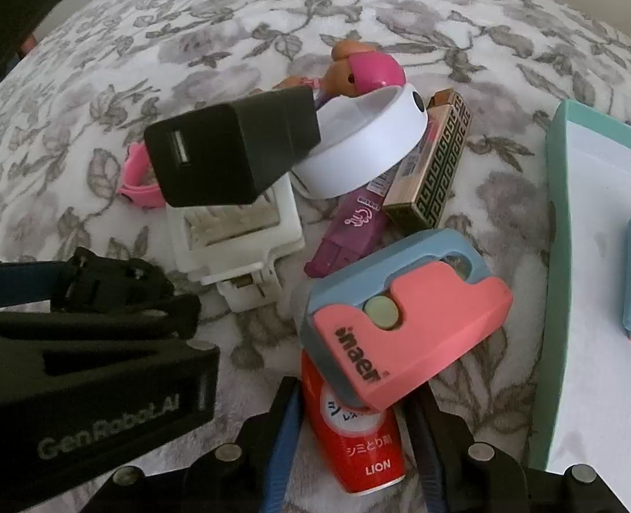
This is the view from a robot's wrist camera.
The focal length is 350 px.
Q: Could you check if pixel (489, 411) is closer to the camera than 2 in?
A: nope
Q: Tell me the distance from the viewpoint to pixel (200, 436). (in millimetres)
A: 121
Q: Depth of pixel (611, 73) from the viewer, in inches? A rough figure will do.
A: 7
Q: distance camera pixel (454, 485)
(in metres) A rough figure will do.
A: 0.06
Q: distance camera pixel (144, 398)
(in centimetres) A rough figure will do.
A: 6
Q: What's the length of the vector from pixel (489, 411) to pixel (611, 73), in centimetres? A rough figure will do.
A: 30
